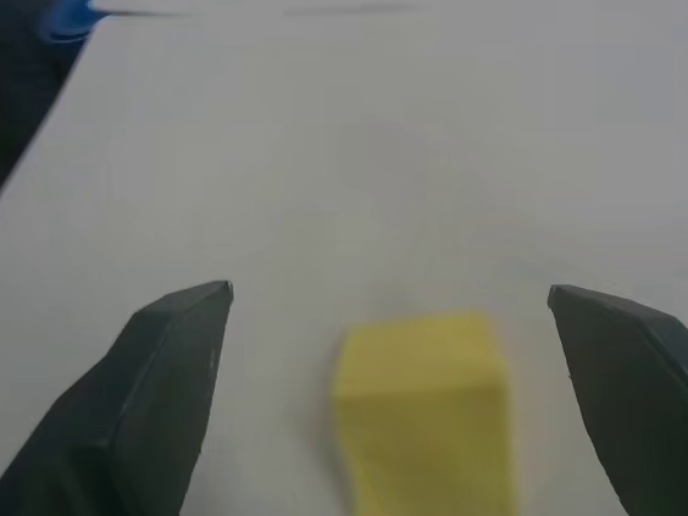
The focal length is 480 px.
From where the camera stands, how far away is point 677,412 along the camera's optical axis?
0.062 metres

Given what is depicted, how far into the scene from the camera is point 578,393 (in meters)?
0.087

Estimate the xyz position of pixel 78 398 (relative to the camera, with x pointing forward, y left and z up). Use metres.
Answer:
(0.060, 0.033, -0.018)

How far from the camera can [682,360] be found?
0.063 meters

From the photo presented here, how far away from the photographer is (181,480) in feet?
0.236

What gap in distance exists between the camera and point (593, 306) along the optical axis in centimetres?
8.2

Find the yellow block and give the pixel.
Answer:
(425, 421)

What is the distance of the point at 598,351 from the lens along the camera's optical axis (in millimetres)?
80

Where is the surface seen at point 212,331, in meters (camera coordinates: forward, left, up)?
(0.089, 0.024, -0.013)

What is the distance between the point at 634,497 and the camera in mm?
69

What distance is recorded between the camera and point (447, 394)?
0.347ft
